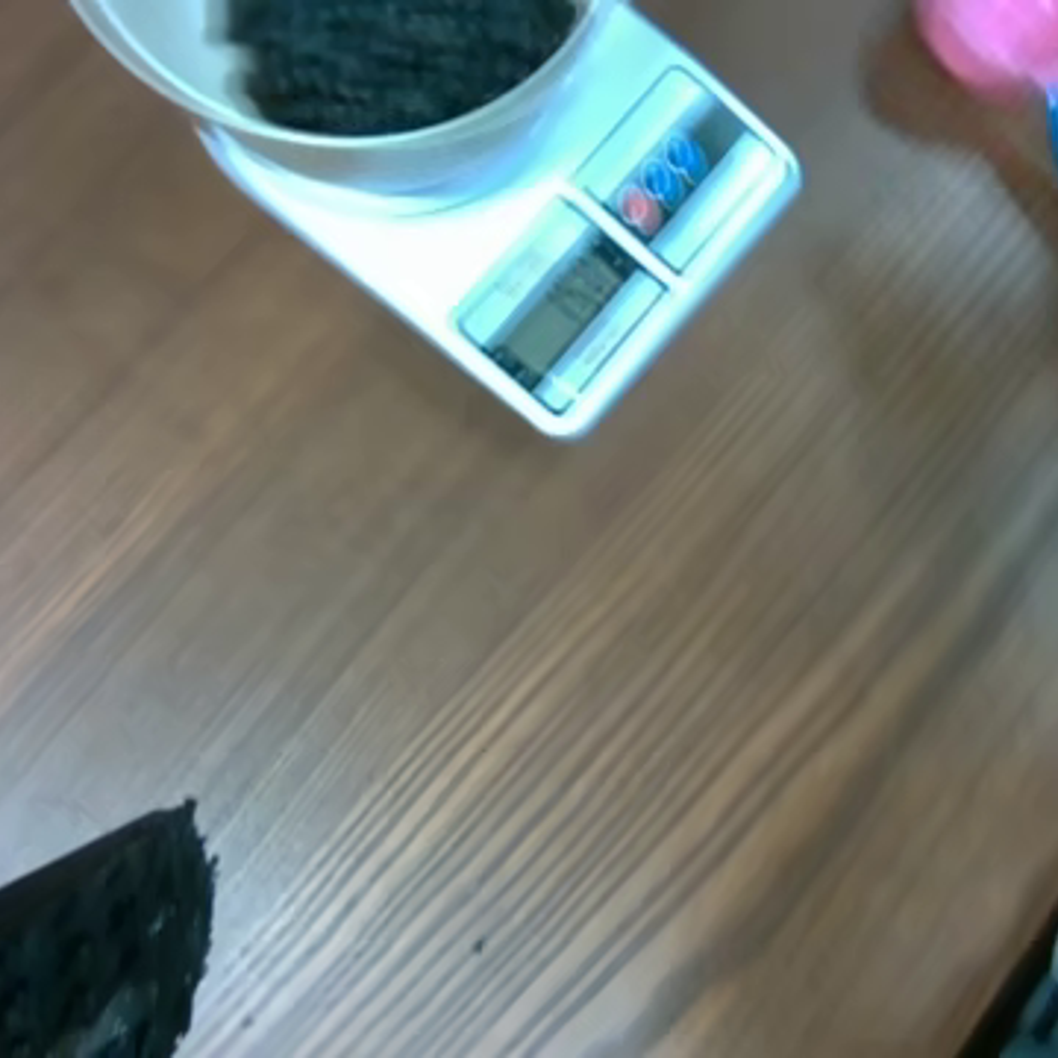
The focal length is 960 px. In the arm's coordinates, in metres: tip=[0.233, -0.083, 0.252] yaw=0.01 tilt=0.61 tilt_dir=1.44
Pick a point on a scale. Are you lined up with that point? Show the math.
Scale: at (548, 274)
Going straight down, the gripper lands at: (599, 726)
Error right in the image: about -0.023 m
Error up in the image: about 0.165 m
Image right, in the arm's axes = (cos(yaw), sin(yaw)) = (cos(0.01), sin(0.01)) = (1.000, 0.010)
Image up, in the arm's axes = (-sin(yaw), cos(yaw)) = (-0.010, 1.000)
Move = error right * image right + error up * image up = -0.023 * (1.000, 0.010) + 0.165 * (-0.010, 1.000) = (-0.025, 0.165) m
Target = tip + move = (0.233, -0.083) + (-0.025, 0.165) = (0.208, 0.082) m
Distance to move = sqrt((-0.025)^2 + 0.165^2) = 0.167 m
Lined up (within 0.02 m)? 0.167 >= 0.02, so no
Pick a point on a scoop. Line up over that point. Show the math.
Scoop: at (1012, 45)
Going straight down, the gripper lands at: (599, 726)
Error right in the image: about 0.159 m
Error up in the image: about 0.271 m
Image right, in the arm's axes = (cos(yaw), sin(yaw)) = (cos(0.01), sin(0.01)) = (1.000, 0.010)
Image up, in the arm's axes = (-sin(yaw), cos(yaw)) = (-0.010, 1.000)
Move = error right * image right + error up * image up = 0.159 * (1.000, 0.010) + 0.271 * (-0.010, 1.000) = (0.156, 0.273) m
Target = tip + move = (0.233, -0.083) + (0.156, 0.273) = (0.389, 0.190) m
Distance to move = sqrt(0.156^2 + 0.273^2) = 0.314 m
Lined up already (within 0.02 m)? 0.314 >= 0.02, so no
